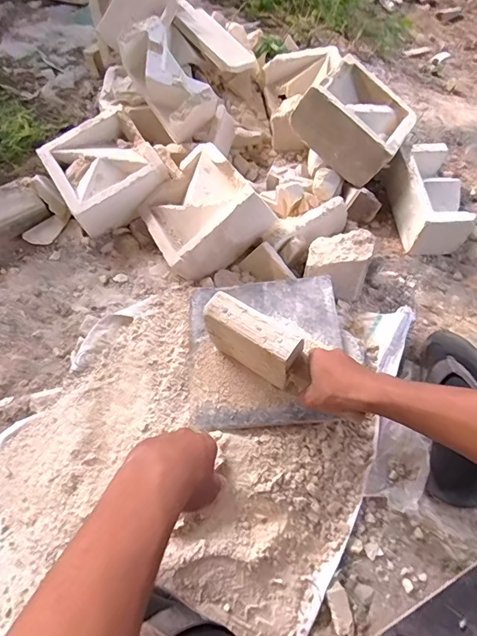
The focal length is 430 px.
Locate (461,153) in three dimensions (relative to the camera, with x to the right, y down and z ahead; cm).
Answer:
(49.4, -36.5, 94.4)

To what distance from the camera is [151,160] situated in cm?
82.7

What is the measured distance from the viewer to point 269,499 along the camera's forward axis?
59.0 cm

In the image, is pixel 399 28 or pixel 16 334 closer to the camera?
pixel 16 334

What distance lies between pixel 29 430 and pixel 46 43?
3.852ft

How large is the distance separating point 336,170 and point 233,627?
0.787 meters

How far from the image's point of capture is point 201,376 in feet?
2.185

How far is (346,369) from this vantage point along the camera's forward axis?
0.528 m

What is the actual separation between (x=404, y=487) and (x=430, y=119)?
0.838m

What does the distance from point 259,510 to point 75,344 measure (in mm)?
425

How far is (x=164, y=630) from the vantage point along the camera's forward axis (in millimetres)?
481

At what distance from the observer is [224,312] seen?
0.593 meters

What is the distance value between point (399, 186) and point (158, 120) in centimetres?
52.6

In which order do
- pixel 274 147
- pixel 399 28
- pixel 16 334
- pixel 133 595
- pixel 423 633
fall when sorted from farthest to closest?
pixel 399 28, pixel 274 147, pixel 16 334, pixel 423 633, pixel 133 595

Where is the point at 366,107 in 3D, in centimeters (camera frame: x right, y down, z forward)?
(24.4, -40.2, 81.3)

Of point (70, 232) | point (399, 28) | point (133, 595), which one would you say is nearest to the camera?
point (133, 595)

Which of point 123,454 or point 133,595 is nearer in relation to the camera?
point 133,595

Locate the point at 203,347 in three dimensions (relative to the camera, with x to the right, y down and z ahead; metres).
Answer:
(-0.057, 0.048, 0.687)

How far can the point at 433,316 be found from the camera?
2.549ft

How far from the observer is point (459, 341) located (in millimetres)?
718

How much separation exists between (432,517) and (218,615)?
0.327 metres

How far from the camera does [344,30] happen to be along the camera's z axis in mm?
1184
